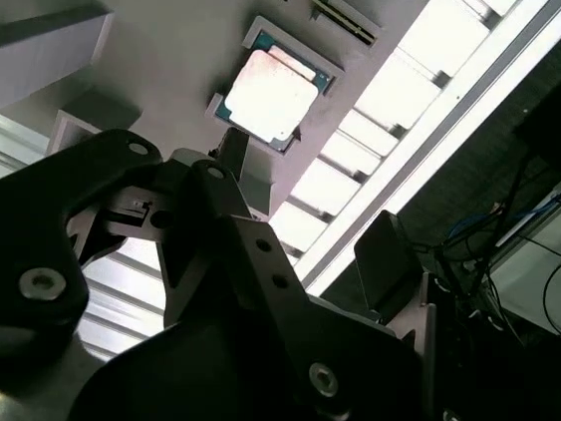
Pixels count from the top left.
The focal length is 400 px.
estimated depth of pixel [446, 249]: 121.7 cm
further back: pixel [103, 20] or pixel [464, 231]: Pixel [464, 231]
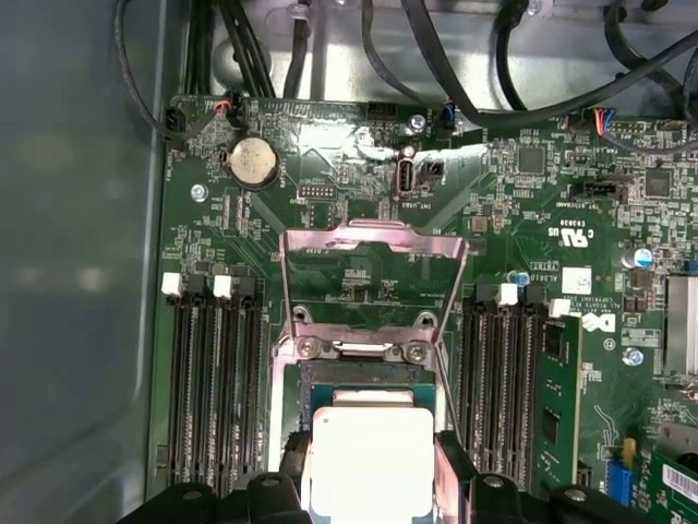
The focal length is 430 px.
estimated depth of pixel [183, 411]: 18.5 cm
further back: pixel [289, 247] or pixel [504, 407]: Pixel [504, 407]
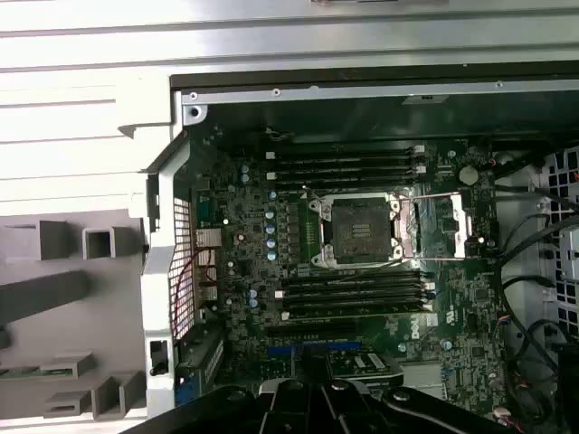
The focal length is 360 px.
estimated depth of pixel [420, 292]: 35.7 cm
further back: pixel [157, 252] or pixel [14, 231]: Pixel [14, 231]
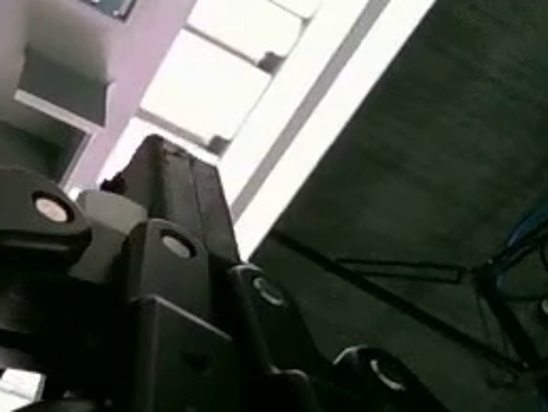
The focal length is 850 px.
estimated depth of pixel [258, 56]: 33.1 cm
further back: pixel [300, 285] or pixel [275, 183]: Pixel [300, 285]
